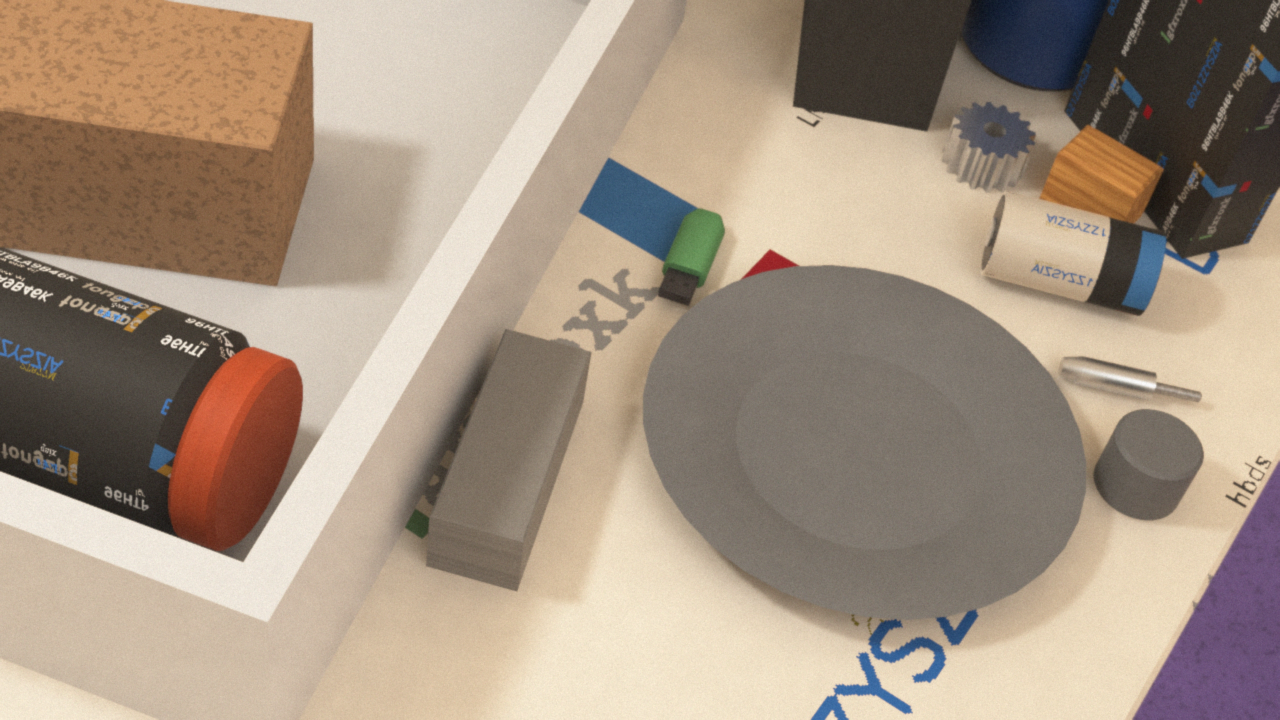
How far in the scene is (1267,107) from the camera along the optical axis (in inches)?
25.32

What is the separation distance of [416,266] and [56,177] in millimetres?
126

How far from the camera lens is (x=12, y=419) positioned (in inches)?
20.16

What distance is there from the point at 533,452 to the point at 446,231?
0.127 metres

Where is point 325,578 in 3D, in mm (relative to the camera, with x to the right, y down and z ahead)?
(-87, 61, 495)

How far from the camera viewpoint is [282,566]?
46.6 centimetres

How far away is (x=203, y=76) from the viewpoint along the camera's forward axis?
0.594 m

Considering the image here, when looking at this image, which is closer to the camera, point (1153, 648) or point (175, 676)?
point (175, 676)

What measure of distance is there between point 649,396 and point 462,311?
0.273 feet

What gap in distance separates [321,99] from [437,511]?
22.0 centimetres

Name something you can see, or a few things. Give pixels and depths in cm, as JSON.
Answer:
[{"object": "plug", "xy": [1119, 379], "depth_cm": 64.1}]

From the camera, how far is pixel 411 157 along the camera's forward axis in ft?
2.223

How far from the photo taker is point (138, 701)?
51.1 cm

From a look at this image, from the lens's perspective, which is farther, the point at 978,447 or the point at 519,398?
the point at 978,447

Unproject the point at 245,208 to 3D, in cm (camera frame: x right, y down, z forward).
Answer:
(-13.2, -5.1, 59.7)

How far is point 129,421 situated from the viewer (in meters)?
0.506

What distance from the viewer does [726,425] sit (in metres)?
0.607

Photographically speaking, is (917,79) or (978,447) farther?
(917,79)
